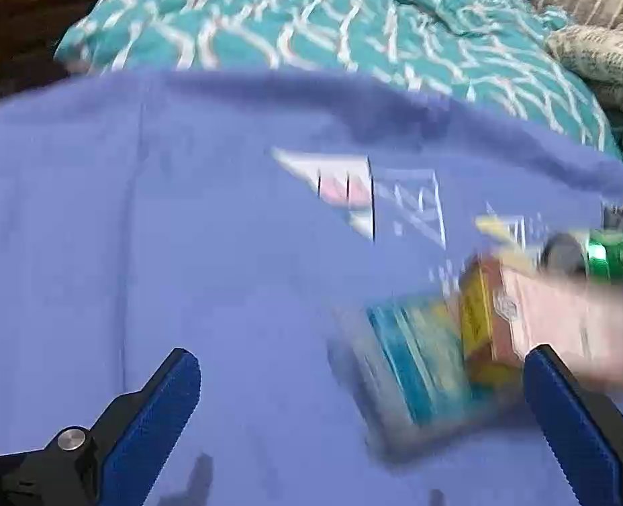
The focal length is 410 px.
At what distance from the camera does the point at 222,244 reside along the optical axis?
0.804 ft

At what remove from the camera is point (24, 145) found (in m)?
0.265

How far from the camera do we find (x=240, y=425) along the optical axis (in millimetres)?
173

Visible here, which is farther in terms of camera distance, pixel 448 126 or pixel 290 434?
pixel 448 126

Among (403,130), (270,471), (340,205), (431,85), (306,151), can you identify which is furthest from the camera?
(431,85)

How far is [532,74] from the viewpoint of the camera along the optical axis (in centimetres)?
60.2

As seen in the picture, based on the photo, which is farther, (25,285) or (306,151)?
(306,151)

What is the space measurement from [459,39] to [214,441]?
85.7cm

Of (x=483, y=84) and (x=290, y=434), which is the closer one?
(x=290, y=434)

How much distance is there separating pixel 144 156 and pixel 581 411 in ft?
0.980

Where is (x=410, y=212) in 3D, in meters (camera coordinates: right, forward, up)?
(0.075, 0.308, 0.031)

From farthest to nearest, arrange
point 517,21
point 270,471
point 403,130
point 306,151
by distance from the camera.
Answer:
point 517,21 > point 403,130 > point 306,151 > point 270,471

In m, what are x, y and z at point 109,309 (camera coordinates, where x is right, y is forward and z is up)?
(-0.106, 0.197, -0.029)

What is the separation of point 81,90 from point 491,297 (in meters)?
0.363

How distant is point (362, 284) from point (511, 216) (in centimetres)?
17.9

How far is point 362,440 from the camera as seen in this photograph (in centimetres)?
17.9

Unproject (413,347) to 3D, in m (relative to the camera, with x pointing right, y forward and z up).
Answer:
(0.046, 0.181, -0.043)

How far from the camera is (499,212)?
338mm

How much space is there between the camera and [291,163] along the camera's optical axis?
1.037 ft

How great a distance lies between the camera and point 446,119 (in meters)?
0.395

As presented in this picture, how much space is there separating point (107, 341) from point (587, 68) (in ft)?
2.844

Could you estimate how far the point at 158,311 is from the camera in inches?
8.03

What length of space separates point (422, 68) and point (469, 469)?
52.4cm
